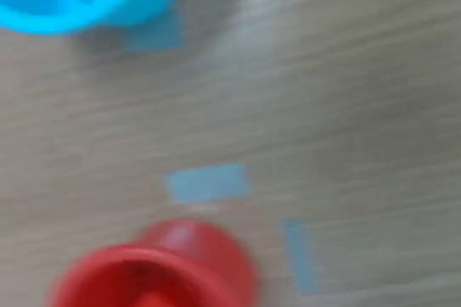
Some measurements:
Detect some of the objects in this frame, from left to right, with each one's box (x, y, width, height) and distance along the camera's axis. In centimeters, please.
1. blue tape strip: [125, 11, 59, 42], 26.9 cm
2. blue tape strip: [166, 165, 84, 39], 28.5 cm
3. blue tape strip: [283, 219, 35, 75], 28.7 cm

